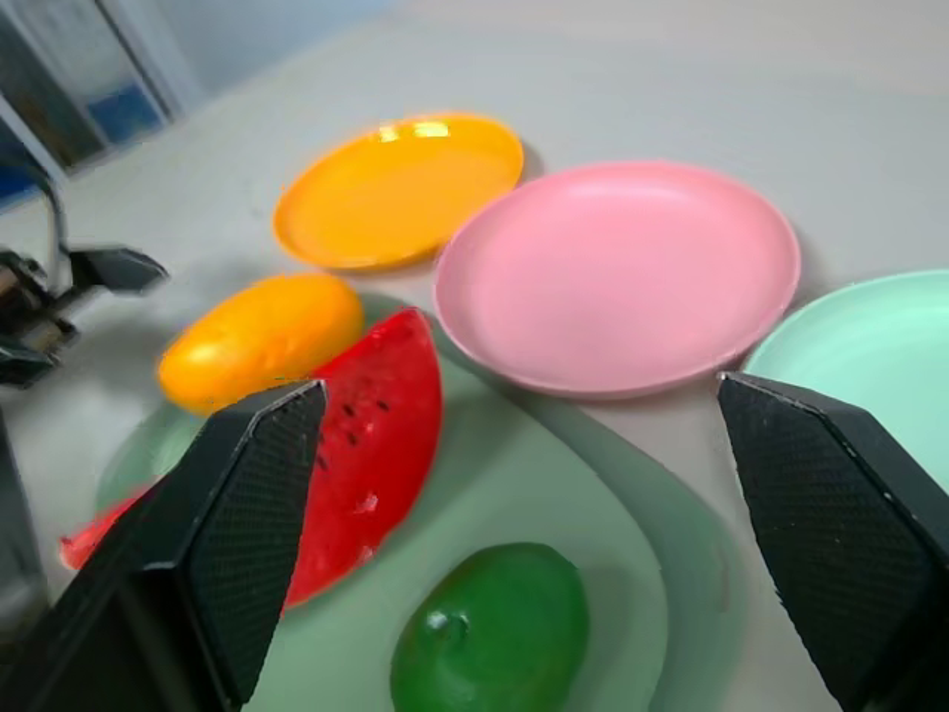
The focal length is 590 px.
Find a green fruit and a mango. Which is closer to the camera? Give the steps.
Green fruit: pixel (496, 638), depth ≈ 17.0 cm
Mango: pixel (282, 327), depth ≈ 29.7 cm
Comparison: 17.0 < 29.7
Closer: green fruit
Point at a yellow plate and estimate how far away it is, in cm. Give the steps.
Location: (390, 196)
Edge pixels: (288, 249), (515, 135)
Size in the image = √((515 − 288)² + (249 − 135)²) = 254 px
Physical size ≈ 18.9 cm
Distance = focal length × physical size / size in the image = 590 × 18.9 / 254 = 43.9 cm
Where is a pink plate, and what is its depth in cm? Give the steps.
Location: (611, 281)
Edge pixels: (436, 279), (797, 279)
Size in the image = 797 − 436 = 361 px
Physical size ≈ 18.5 cm
Distance = focal length × physical size / size in the image = 590 × 18.5 / 361 = 30.2 cm
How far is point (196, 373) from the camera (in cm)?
28.8
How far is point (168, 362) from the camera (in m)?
0.29
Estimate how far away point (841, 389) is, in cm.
23.7
